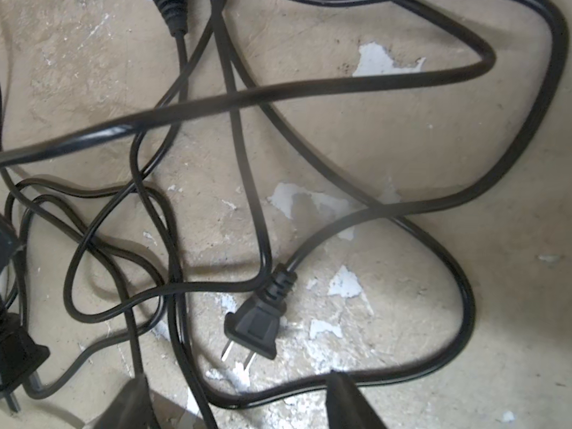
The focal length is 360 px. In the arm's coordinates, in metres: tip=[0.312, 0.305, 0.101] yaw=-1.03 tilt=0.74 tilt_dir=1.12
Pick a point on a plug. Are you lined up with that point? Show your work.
Plug: at (253, 324)
Going straight down, the gripper lands at: (320, 330)
Offset right in the image: about -0.029 m
Offset up in the image: about 0.001 m
Image right, in the arm's axes = (cos(yaw), sin(yaw)) = (cos(-1.03), sin(-1.03)) = (0.515, -0.857)
Image up, in the arm's axes = (-sin(yaw), cos(yaw)) = (0.857, 0.515)
Move = offset right * image right + offset up * image up = -0.029 * (0.515, -0.857) + 0.001 * (0.857, 0.515) = (-0.014, 0.025) m
Goal = tip + move = (0.312, 0.305) + (-0.014, 0.025) = (0.298, 0.330) m
Length of the move = sqrt((-0.014)^2 + 0.025^2) = 0.029 m
Lined up (within 0.02 m)? 0.029 >= 0.02, so no
